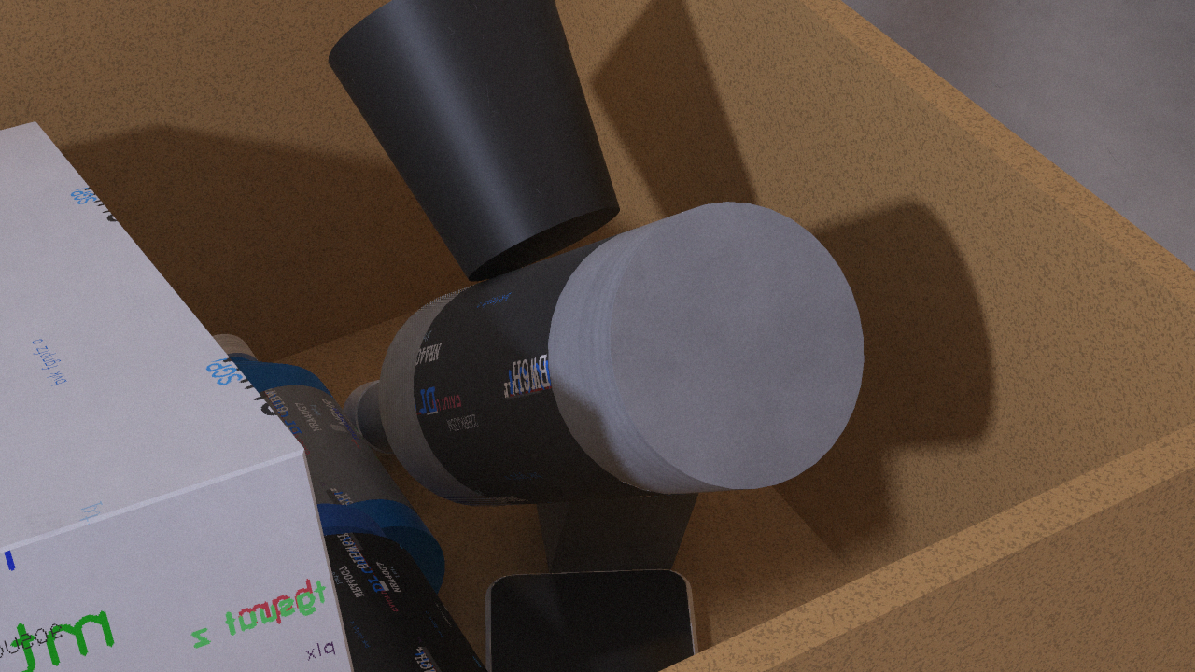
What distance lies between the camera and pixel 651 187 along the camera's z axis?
783 millimetres

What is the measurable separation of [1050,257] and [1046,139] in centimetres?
41.0

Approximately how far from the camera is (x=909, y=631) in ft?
1.482

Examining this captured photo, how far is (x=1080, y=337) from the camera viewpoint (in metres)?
0.569

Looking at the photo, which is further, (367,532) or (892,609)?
(367,532)

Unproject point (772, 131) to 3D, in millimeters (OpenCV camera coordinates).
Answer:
(61, -71, 684)

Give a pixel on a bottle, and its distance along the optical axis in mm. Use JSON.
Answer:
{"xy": [626, 368], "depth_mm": 506}

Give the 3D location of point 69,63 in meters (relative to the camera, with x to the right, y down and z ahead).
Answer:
(-0.188, -0.097, 0.704)

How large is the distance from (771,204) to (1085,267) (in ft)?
0.547

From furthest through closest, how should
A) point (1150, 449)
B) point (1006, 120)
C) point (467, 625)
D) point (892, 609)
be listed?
1. point (1006, 120)
2. point (467, 625)
3. point (1150, 449)
4. point (892, 609)

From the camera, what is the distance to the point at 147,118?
28.88 inches

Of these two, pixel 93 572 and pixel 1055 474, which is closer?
pixel 93 572

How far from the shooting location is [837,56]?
2.073 feet

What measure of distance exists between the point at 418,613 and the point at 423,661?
0.022 m

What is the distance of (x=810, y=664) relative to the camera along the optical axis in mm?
437

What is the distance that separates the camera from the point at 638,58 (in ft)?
2.478

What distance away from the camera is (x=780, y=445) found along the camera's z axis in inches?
20.56

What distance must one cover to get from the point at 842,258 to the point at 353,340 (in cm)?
25.8
